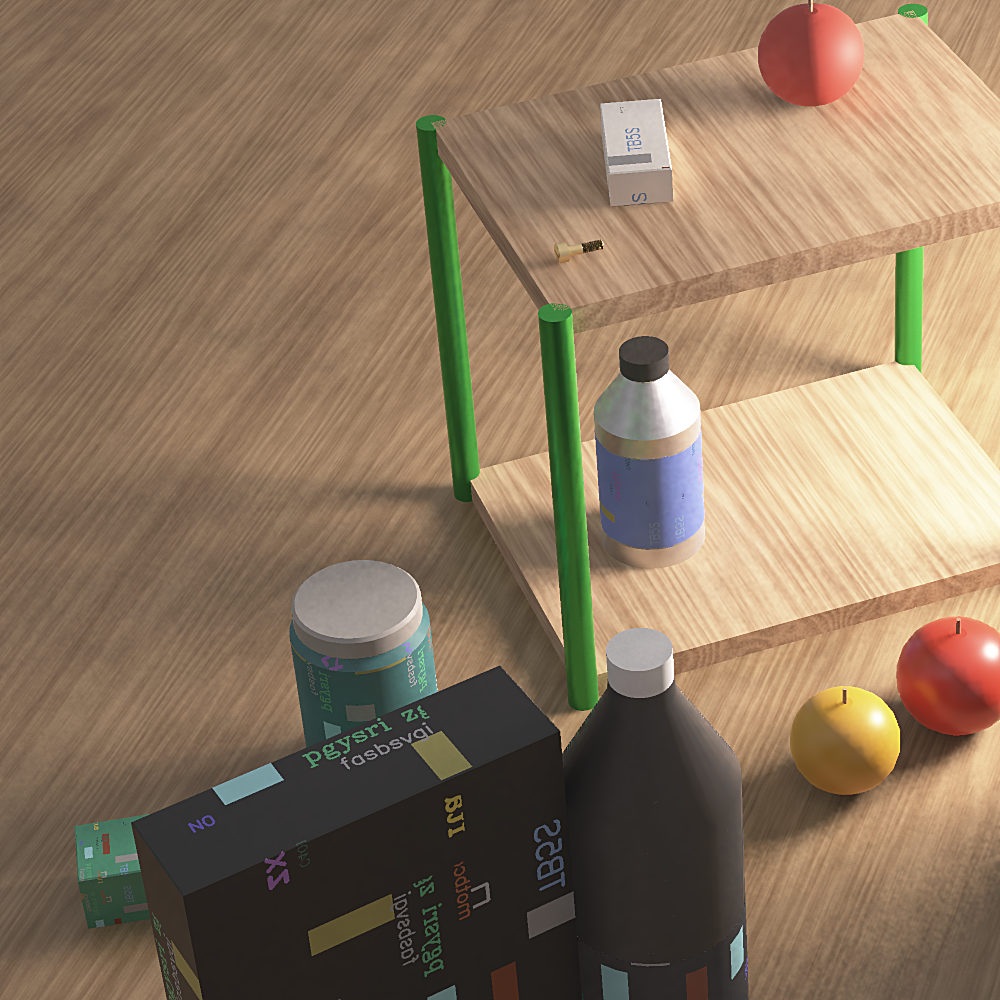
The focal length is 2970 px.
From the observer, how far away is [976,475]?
6.218 ft

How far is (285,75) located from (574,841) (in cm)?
117.8

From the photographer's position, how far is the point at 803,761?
1674mm

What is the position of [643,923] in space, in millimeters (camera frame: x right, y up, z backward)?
(66, -196, -1375)

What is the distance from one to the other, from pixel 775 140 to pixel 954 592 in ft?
1.00

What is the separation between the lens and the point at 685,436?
5.884 feet

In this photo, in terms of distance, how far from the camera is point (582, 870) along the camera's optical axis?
1373mm

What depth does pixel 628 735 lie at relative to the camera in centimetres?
133.7

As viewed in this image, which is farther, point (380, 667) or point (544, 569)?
point (544, 569)

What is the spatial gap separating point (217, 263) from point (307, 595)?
22.83 inches

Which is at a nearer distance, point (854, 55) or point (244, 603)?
point (854, 55)

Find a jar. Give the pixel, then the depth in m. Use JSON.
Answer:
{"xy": [358, 646], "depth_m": 1.638}

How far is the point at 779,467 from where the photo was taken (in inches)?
75.48

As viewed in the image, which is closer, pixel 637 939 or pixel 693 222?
pixel 637 939

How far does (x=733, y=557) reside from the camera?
1.85m

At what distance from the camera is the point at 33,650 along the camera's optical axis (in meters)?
1.85

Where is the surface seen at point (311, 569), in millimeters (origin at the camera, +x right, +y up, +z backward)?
(-120, -44, -1896)

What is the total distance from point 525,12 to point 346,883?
129.6 cm
